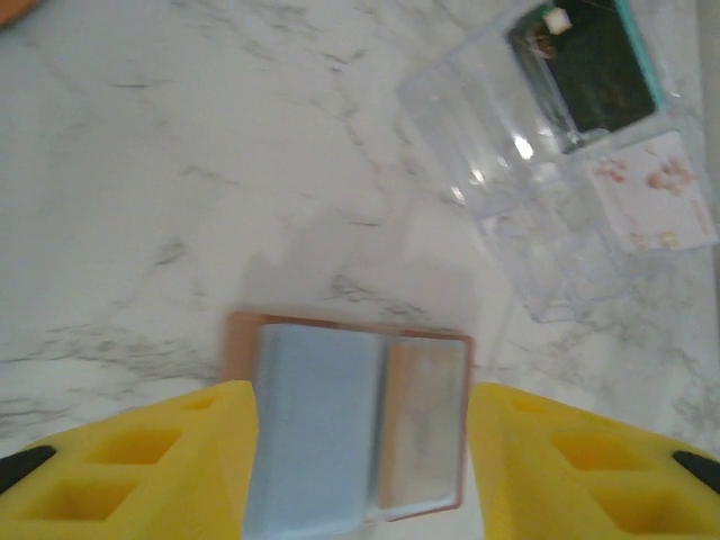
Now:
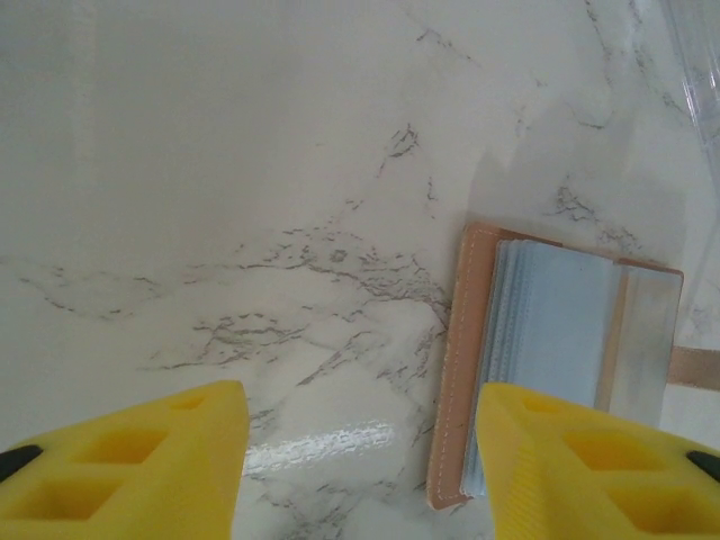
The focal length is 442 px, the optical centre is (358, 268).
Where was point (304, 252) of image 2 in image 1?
[71, 345]
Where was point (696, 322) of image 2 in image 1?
[502, 378]
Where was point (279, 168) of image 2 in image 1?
[46, 281]
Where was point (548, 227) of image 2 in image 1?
[325, 309]
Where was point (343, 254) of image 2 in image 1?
[111, 345]
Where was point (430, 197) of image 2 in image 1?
[198, 293]
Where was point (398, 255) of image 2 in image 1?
[167, 342]
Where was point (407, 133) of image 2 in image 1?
[174, 245]
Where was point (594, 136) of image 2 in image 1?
[369, 232]
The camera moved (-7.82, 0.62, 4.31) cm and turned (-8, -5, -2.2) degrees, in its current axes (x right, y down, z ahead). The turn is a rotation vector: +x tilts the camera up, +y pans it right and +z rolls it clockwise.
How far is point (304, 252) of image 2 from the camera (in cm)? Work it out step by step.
In image 1: (71, 345)
Lens distortion: small
Without the rotation = (71, 345) rotated by (8, 5, 2.2) degrees = (125, 271)
Disparity in x = 125 − 304 = -179 px
Pixels from centre = 125 − 358 = -233 px
Depth = (focal length × move right − pixels from centre × move ahead) / disparity = (442 × (-7.82) − (-233) × 4.31) / (-179) = (-3456.44 − (-1004.23)) / (-179) = -2452.21 / (-179) = 13.7 cm
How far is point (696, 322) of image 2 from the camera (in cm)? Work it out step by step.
In image 1: (502, 378)
Lens distortion: small
Without the rotation = (502, 378) rotated by (8, 5, 2.2) degrees = (538, 323)
Disparity in x = 538 − 696 = -158 px
Pixels from centre = 538 − 358 = 180 px
Depth = (focal length × move right − pixels from centre × move ahead) / disparity = (442 × (-7.82) − 180 × 4.31) / (-158) = (-3456.44 − 775.8) / (-158) = -4232.24 / (-158) = 26.8 cm
